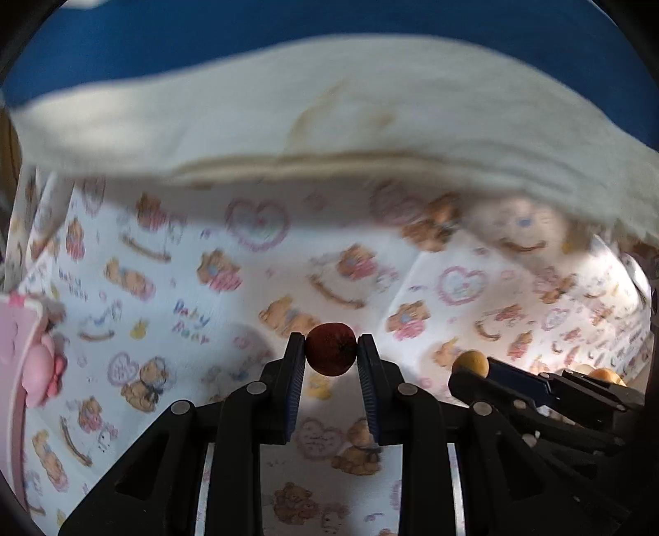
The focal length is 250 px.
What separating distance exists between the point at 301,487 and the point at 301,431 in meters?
0.034

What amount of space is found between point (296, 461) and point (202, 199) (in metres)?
0.151

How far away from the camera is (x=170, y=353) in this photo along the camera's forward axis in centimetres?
13.2

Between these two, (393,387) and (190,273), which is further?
(190,273)

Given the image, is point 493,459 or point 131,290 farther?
point 131,290

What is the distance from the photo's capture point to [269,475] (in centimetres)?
9.8

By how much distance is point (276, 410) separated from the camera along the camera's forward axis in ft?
0.232

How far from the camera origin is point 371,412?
0.078 m

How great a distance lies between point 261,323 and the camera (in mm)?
163

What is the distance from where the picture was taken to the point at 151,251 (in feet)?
0.453

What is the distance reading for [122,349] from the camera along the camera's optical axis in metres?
0.125

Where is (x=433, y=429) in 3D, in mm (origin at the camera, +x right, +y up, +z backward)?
(30, -43, -57)

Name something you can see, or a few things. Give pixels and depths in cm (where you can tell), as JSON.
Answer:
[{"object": "orange fruit", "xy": [603, 374]}, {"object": "pink toy", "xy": [29, 363]}, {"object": "bear-print cloth", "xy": [205, 296], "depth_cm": 15.9}, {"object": "cream pillow", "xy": [329, 111], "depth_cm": 5.3}, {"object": "small dark red round fruit", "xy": [330, 349], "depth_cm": 11.4}, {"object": "tan fruit", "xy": [471, 362], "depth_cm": 12.6}]

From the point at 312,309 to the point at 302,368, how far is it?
6.1 centimetres

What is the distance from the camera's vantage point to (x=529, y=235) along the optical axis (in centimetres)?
11.9

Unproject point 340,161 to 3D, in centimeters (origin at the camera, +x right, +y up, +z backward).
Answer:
(0.3, 3.0, -6.1)

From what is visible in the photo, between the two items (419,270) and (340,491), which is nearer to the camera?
(340,491)

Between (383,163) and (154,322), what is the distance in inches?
6.75
